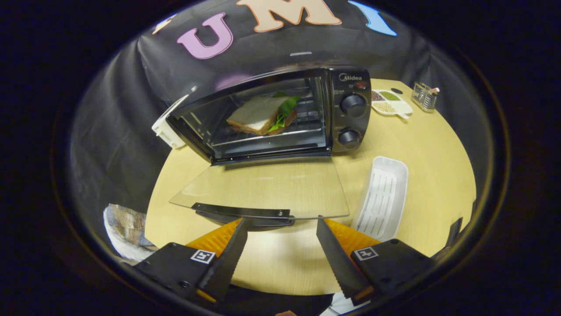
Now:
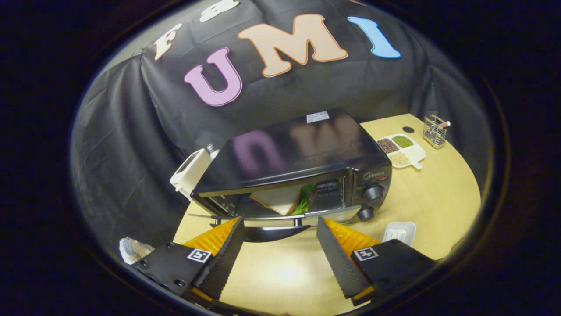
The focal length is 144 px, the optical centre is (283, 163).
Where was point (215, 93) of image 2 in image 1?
[205, 48]
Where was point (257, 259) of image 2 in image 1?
[229, 196]
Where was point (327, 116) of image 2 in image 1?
[310, 53]
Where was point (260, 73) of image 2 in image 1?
[252, 29]
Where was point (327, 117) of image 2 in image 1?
[310, 53]
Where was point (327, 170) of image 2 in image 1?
[301, 68]
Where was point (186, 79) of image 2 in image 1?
[178, 40]
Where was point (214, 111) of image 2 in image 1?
[202, 65]
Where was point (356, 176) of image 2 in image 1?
[332, 77]
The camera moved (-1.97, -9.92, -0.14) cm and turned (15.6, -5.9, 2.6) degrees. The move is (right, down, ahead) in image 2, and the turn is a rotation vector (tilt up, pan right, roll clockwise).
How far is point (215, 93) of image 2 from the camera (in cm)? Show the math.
Match in image 1: (205, 48)
Lens distortion: too large to triangulate
Estimated depth ≈ 52.4 cm
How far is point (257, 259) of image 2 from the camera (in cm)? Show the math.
Match in image 1: (229, 196)
Lens distortion: too large to triangulate
Estimated depth ≈ 26.8 cm
